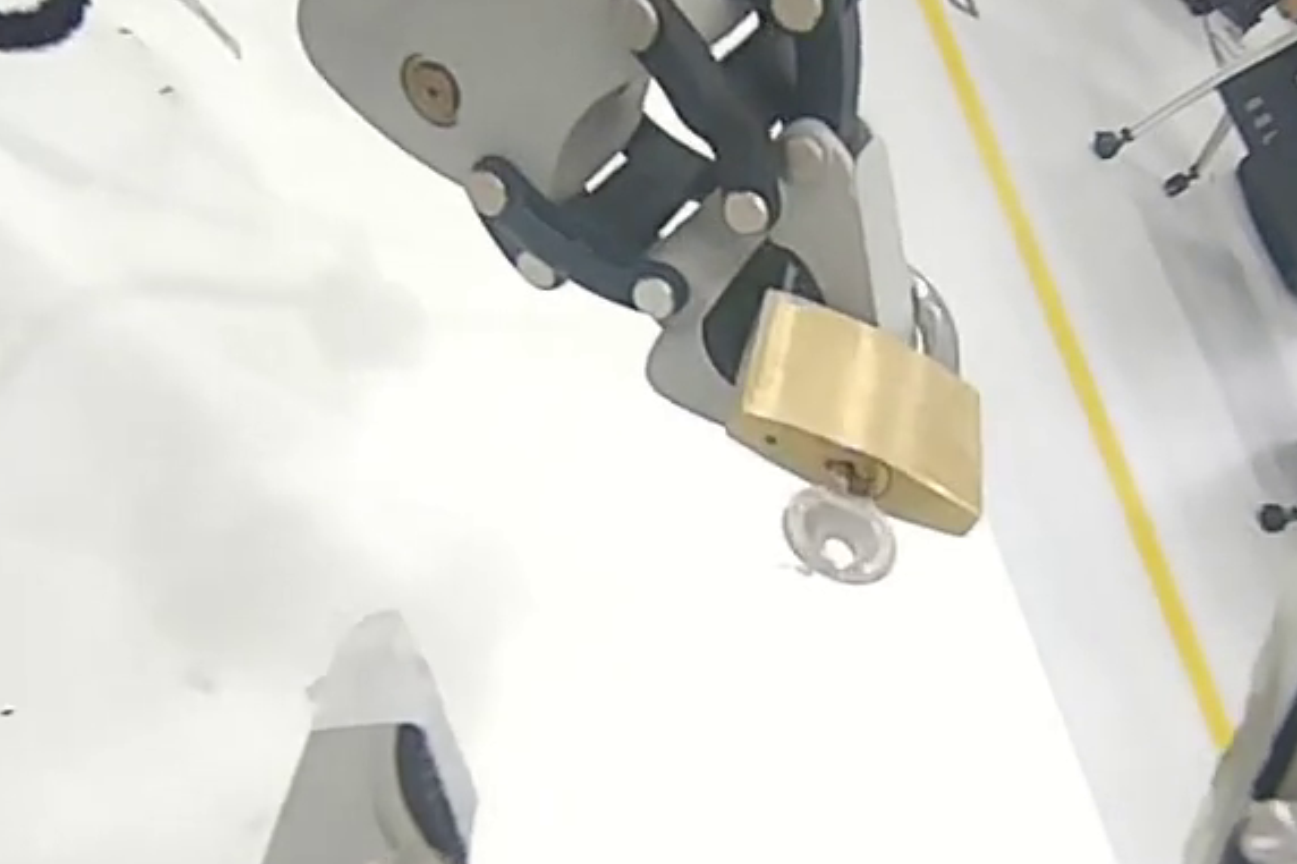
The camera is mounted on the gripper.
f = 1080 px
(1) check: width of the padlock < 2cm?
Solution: Nope.
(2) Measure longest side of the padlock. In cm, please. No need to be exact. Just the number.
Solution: 5
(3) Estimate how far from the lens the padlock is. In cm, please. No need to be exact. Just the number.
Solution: 19
